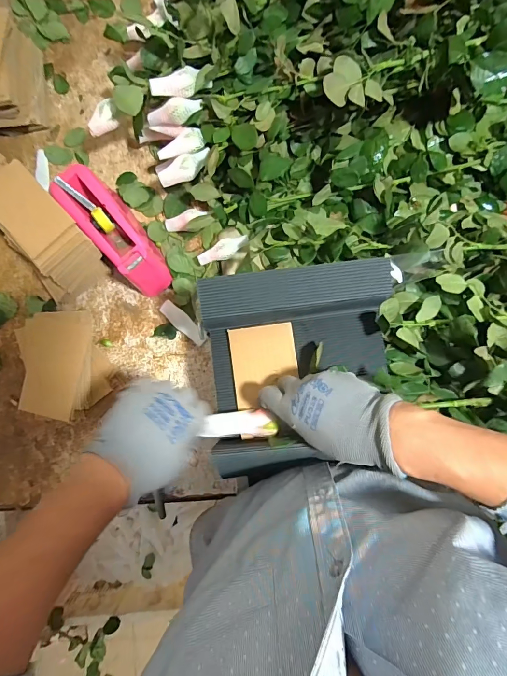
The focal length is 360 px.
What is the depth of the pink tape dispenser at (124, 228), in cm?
55.0
